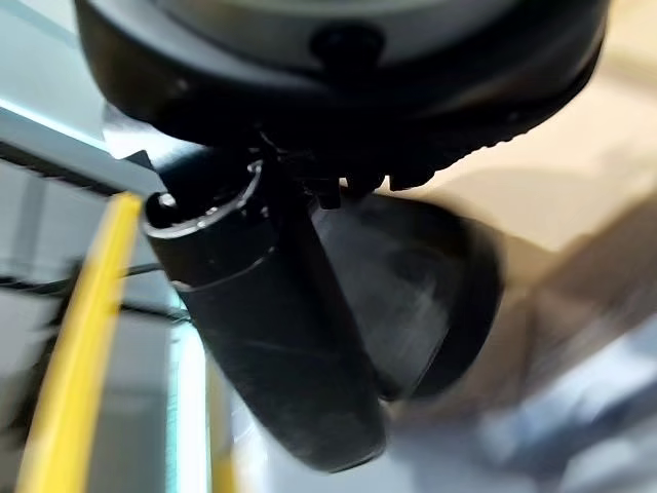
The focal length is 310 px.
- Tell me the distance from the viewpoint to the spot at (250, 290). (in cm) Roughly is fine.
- 6 centimeters
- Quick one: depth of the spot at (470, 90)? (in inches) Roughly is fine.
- 2 inches
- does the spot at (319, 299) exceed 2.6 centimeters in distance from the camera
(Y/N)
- Y
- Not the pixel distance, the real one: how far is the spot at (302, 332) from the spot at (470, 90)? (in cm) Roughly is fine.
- 5 centimeters
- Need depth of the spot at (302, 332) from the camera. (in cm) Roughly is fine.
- 7 centimeters
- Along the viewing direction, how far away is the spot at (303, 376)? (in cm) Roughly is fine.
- 7 centimeters
